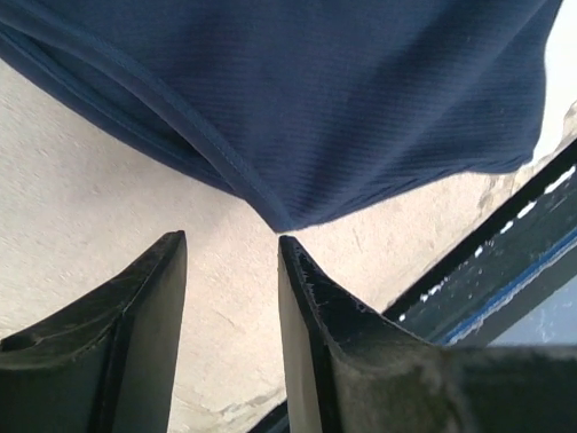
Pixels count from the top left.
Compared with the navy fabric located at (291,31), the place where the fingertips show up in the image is lower.
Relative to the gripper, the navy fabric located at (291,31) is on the right.
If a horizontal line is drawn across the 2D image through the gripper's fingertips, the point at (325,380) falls below it.
